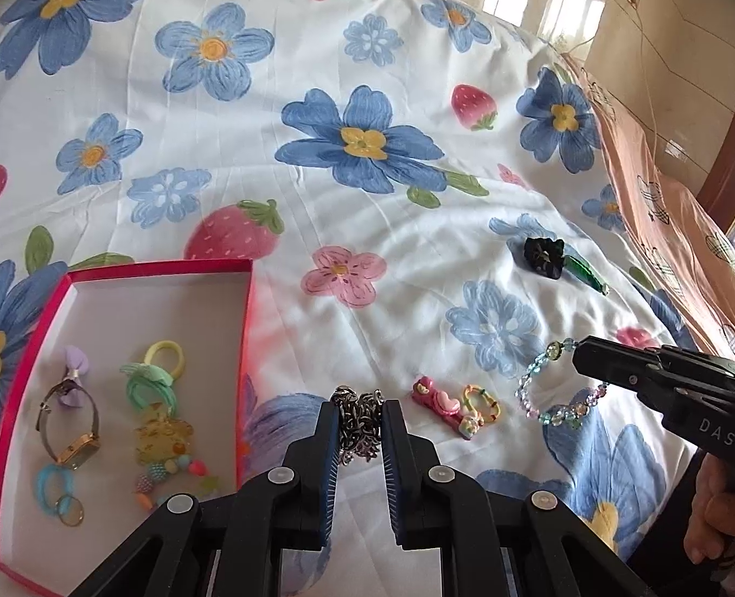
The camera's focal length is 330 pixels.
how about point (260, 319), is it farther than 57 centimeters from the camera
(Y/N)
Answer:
N
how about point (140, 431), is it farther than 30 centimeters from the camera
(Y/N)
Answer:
N
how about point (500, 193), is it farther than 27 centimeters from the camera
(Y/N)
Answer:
Y
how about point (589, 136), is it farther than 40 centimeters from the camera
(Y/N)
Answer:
Y
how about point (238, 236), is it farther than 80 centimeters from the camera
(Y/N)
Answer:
N
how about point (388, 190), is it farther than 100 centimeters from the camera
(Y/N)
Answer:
N
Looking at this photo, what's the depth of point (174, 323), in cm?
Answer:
25.2 centimeters
